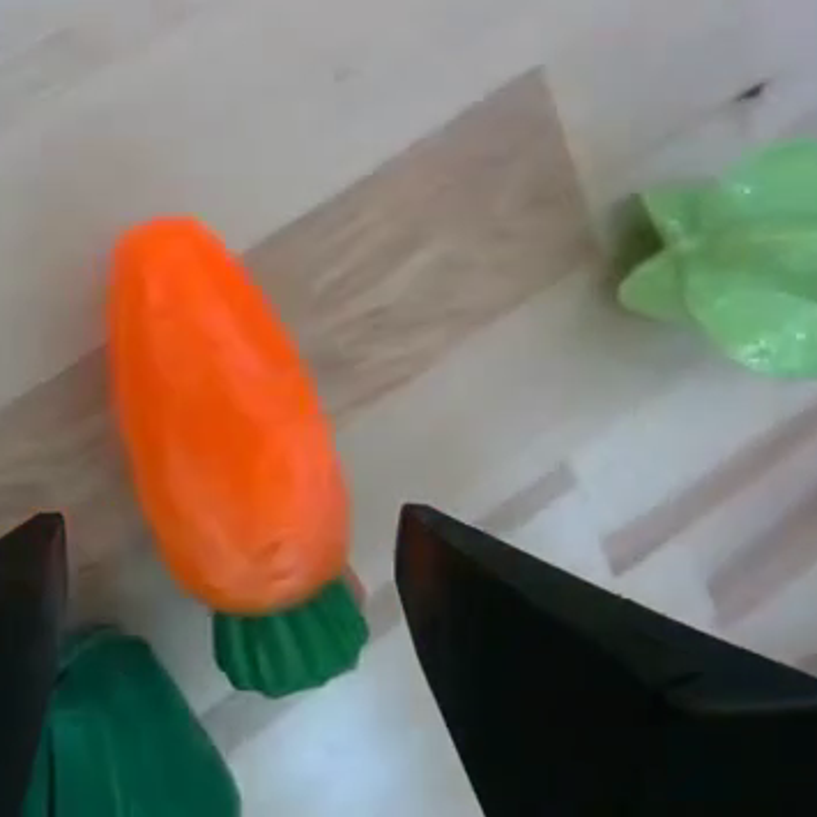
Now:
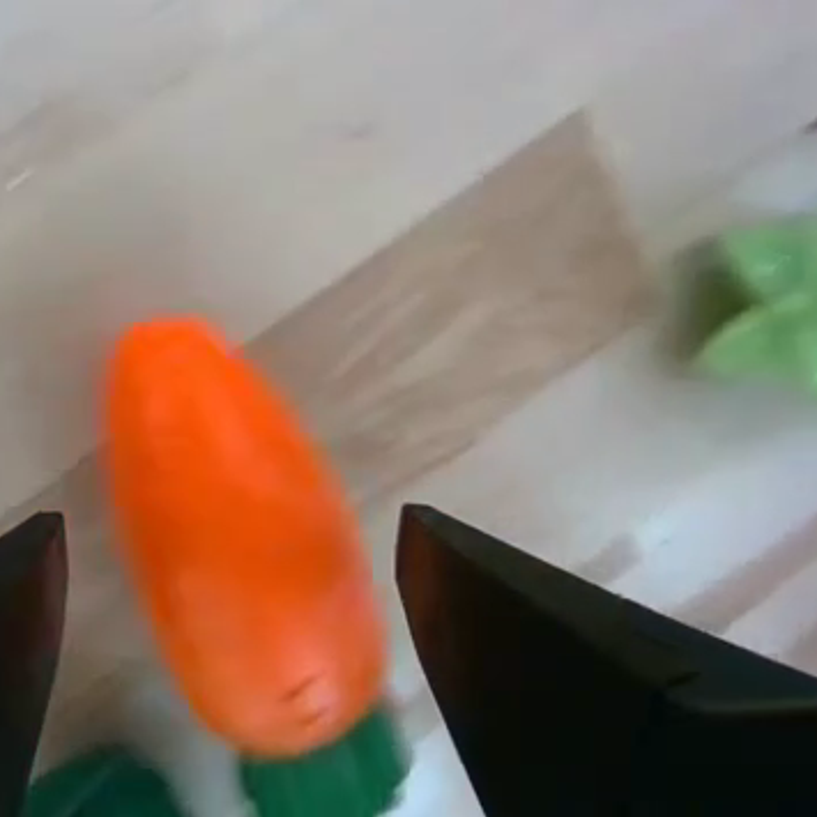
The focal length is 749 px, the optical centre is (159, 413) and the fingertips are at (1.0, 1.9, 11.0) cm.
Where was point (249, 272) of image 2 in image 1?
[241, 192]
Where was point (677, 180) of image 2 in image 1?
[618, 137]
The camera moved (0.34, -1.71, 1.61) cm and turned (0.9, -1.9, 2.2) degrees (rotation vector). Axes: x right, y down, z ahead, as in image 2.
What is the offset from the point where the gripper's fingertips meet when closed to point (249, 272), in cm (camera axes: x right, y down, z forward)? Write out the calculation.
Match in image 1: (241, 192)
Lens distortion: small
Without the rotation = (241, 192) rotated by (-0.9, 1.9, -2.2) degrees = (257, 200)
Shift in y = 200 - 272 = -72 px
Pixels from centre = 200 - 413 = -213 px
Depth = (focal length * move down - pixels from centre * move ahead) / shift = (749 * (-1.71) - (-213) * 1.61) / (-72) = (-1280.79 - (-342.93)) / (-72) = -937.86 / (-72) = 13.0 cm
Right of the camera = (x - centre x) * depth / focal length = (249 - 159) * 13.0 / 749 = 1.6 cm
Down from the camera = (y - centre y) * depth / focal length = (272 - 413) * 13.0 / 749 = -2.4 cm
From the fingertips = (right, down, depth) - fingertips = (1.6, -2.4, 13.0) - (1.0, 1.9, 11.0) = (0.6, -4.3, 2.0) cm
Between the fingers? no
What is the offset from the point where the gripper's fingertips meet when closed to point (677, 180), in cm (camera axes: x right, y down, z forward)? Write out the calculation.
Match in image 1: (618, 137)
Lens distortion: small
Without the rotation = (618, 137) rotated by (-0.9, 1.9, -2.2) degrees = (639, 127)
Shift in y = 127 - 180 = -53 px
Pixels from centre = 127 - 413 = -286 px
Depth = (focal length * move down - pixels from centre * move ahead) / shift = (749 * (-1.71) - (-286) * 1.61) / (-53) = (-1280.79 - (-460.46)) / (-53) = -820.33 / (-53) = 15.5 cm
Right of the camera: about 10.9 cm
Down from the camera: about -4.9 cm
From the fingertips = (right, down, depth) - fingertips = (10.9, -4.9, 15.5) - (1.0, 1.9, 11.0) = (9.9, -6.8, 4.5) cm
Between the fingers? no
